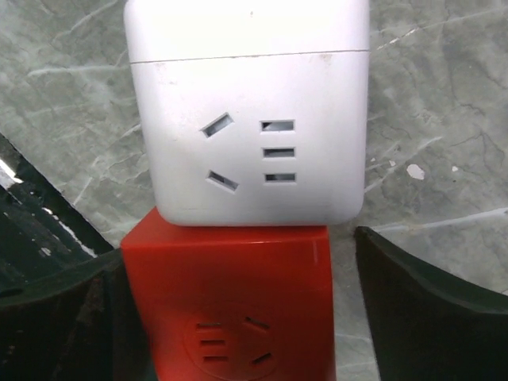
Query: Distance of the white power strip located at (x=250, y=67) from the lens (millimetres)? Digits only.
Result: 76
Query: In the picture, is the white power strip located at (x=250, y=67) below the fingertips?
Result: no
